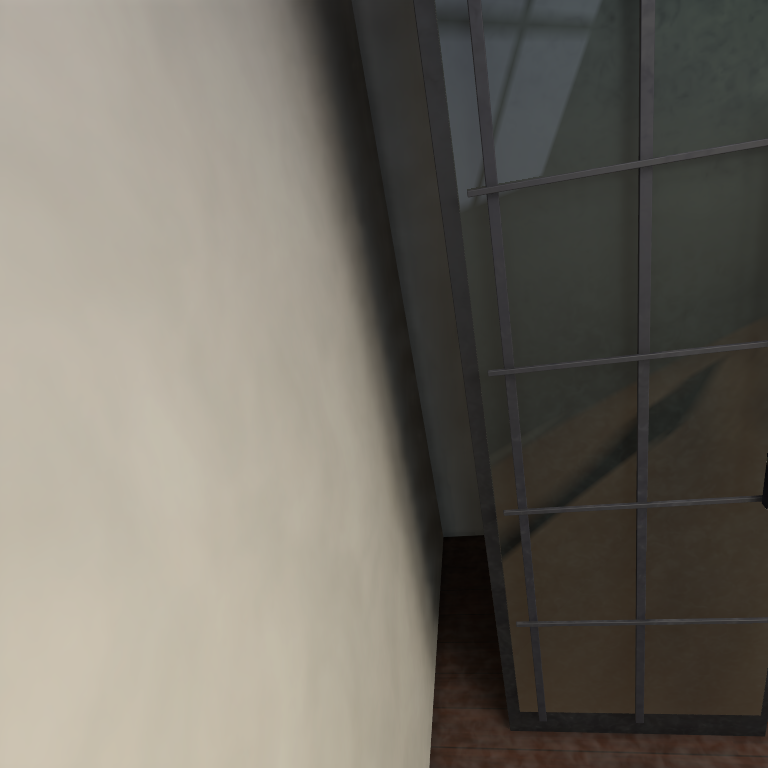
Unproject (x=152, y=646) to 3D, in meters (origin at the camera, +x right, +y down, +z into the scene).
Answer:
(-0.221, 0.251, 0.521)

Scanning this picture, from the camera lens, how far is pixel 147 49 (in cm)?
62.0

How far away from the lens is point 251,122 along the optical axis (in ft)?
2.94

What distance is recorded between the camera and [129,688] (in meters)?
0.48

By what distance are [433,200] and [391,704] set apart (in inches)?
67.07

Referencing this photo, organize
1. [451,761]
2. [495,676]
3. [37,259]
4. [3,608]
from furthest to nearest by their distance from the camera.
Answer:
[495,676]
[451,761]
[37,259]
[3,608]

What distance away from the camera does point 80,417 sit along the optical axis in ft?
1.52

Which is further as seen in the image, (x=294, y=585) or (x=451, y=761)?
(x=451, y=761)

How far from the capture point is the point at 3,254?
40.5 centimetres

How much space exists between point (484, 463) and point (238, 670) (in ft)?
2.90

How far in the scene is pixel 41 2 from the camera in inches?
18.44

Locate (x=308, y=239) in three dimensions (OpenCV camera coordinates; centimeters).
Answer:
(-15.6, -29.9, 112.6)

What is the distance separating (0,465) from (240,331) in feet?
1.37

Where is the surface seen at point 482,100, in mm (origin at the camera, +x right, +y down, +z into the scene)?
(187, -538, 1033)

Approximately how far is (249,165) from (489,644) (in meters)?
2.01

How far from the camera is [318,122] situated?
51.05 inches

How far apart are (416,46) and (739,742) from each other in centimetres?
251.4

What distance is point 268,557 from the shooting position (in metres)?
0.79

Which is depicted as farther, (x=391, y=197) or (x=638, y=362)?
(x=391, y=197)

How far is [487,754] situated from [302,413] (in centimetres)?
150.9

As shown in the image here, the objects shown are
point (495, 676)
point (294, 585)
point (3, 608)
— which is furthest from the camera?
point (495, 676)

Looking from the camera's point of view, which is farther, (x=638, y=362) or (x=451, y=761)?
(x=451, y=761)

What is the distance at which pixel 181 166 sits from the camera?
665mm
